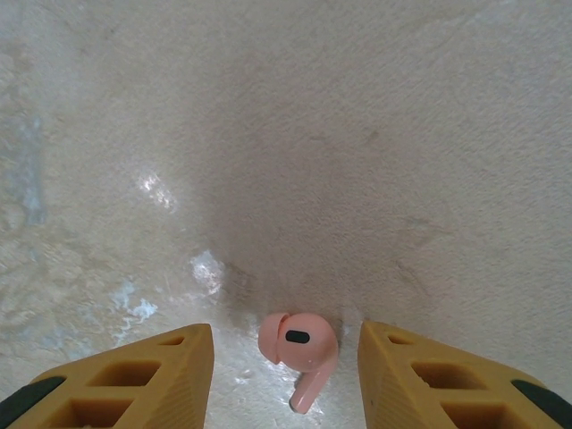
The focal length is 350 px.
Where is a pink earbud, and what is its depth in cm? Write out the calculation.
Position in the image: (298, 340)
Endpoints: (282, 313), (322, 388)
Span in the image = sqrt((322 - 282)^2 + (388 - 313)^2) = 85 px
Actual span: about 2.5 cm
Distance = focal length * actual span / span in the image = 350 * 2.5 / 85 = 10.3 cm
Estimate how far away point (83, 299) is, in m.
0.118
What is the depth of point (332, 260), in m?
0.099
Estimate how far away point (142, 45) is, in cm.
10.0
